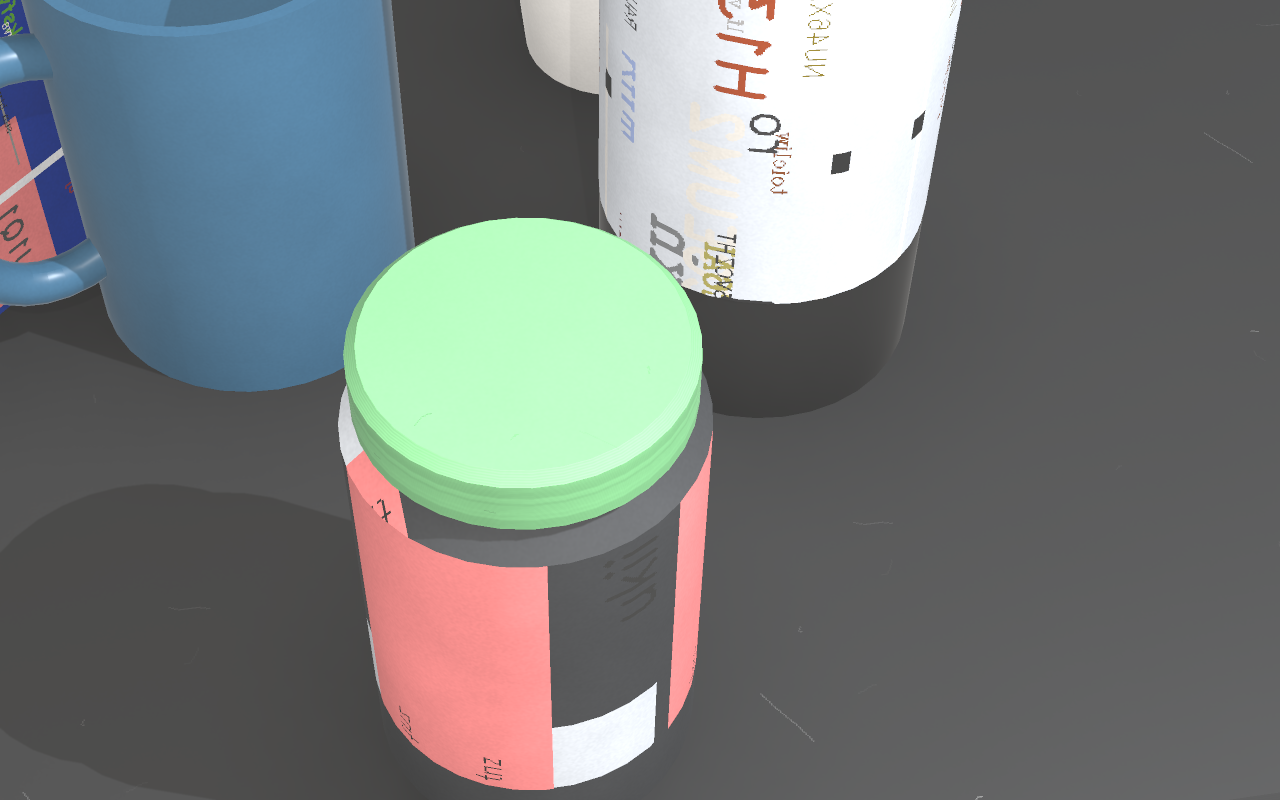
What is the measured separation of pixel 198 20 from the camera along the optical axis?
0.485 meters

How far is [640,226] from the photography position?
44.6 cm

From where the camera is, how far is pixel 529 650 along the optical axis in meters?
0.348

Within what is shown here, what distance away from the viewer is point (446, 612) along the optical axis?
344 mm

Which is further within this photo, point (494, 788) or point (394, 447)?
point (494, 788)

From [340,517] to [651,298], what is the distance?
5.61 inches

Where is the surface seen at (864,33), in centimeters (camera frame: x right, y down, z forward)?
(4.3, -7.1, 39.0)

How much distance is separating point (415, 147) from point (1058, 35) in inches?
7.23

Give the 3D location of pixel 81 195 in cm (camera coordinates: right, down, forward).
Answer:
(-12.5, -4.6, 45.2)

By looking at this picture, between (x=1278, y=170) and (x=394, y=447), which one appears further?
(x=1278, y=170)

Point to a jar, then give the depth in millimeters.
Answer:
(529, 509), 321 millimeters

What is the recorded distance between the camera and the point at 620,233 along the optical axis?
1.497 feet

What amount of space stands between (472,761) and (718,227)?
0.126 meters

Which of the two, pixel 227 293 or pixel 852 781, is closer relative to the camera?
pixel 852 781

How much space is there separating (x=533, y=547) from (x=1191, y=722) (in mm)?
172

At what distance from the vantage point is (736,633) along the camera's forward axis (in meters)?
0.439

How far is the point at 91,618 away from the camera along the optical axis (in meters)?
0.438

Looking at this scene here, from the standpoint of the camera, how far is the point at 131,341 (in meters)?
0.483
